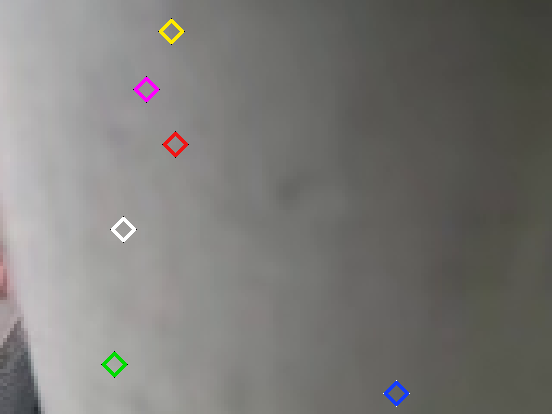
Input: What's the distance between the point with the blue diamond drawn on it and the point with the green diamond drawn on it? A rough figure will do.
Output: about 2 cm
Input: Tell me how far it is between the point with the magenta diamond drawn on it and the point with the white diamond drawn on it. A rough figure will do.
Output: about 1 cm
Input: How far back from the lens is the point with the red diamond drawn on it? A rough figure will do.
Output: about 5 cm
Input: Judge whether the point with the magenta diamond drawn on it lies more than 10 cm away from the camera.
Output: no
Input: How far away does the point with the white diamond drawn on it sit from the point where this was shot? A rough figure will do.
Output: about 5 cm
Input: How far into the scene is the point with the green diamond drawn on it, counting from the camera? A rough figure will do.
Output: about 6 cm
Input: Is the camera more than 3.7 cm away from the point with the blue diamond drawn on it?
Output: yes
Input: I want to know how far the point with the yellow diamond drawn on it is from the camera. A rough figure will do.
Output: about 5 cm
